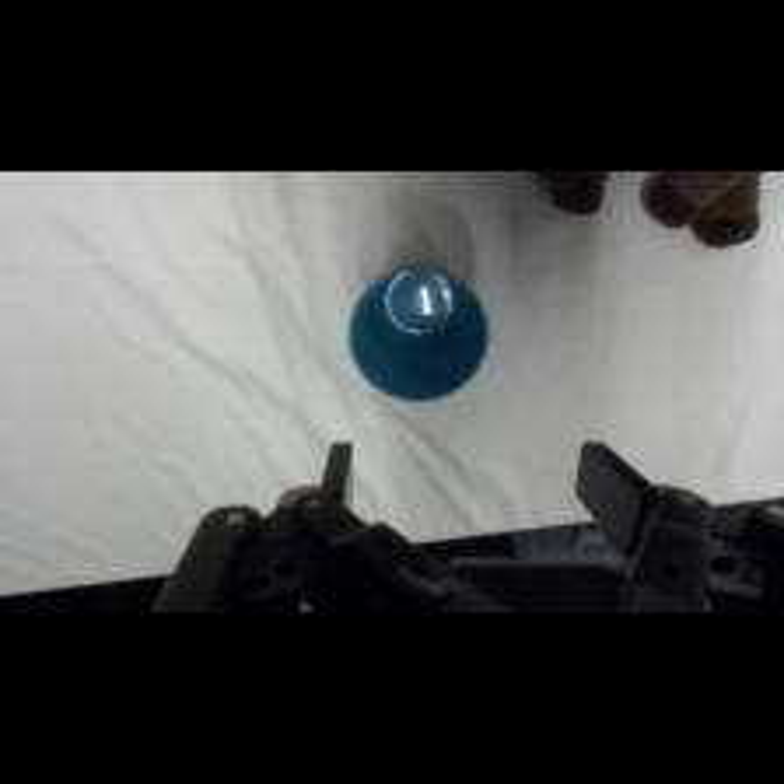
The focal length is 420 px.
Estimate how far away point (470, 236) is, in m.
0.289
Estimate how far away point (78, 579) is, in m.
0.484
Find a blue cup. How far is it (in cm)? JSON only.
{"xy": [414, 337], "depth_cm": 31.4}
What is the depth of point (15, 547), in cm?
46.7
